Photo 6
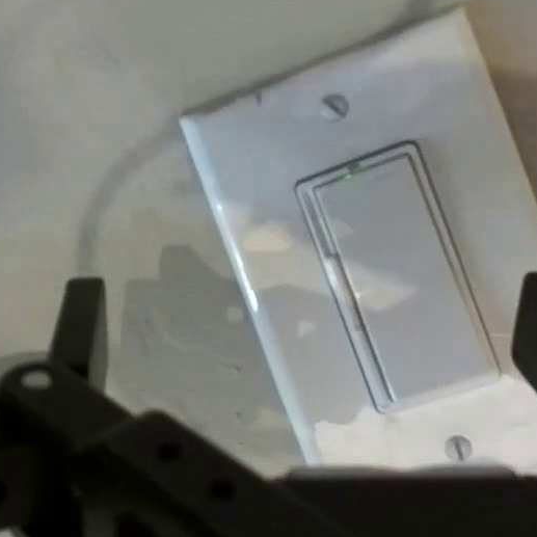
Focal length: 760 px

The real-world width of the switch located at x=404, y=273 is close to 32 mm.
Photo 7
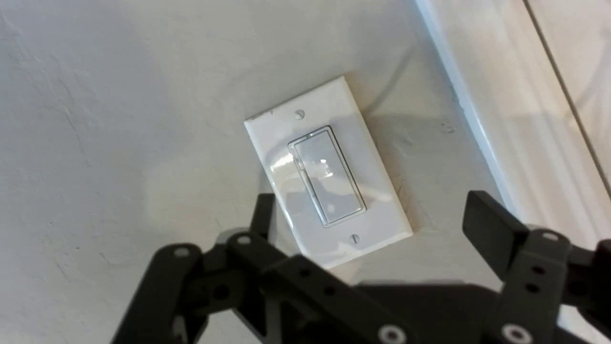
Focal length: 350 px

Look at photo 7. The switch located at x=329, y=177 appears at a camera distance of 245 mm.
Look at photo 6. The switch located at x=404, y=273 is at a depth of 197 mm.
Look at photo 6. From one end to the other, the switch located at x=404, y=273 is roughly 64 mm.
